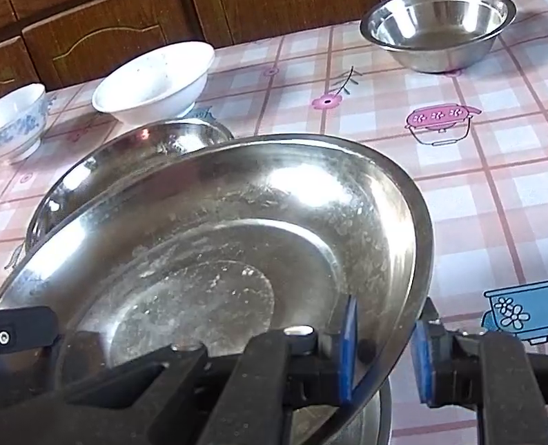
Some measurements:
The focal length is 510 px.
Point x=455, y=119 vs point x=457, y=354: is the first one nearer the camera?
=> No.
I need to know which is nearer the camera, point x=249, y=114 or point x=176, y=232. Answer in a sentence.
=> The closer one is point x=176, y=232.
how far away is point x=495, y=418 from the camera in this shot
Give it in inches. Tell me briefly.
=> Looks like 2.5 inches.
Relative to the camera, is point x=297, y=48 nearer than point x=228, y=268?
=> No.
Compute the norm of the vector from point x=455, y=119 to point x=228, y=268. Give it in inches. Tell me briefly.
=> Around 11.6 inches, point to point.
How far are point x=297, y=48 and point x=495, y=418 from each other, in inches? Tell me briefly.
=> Approximately 24.1 inches.
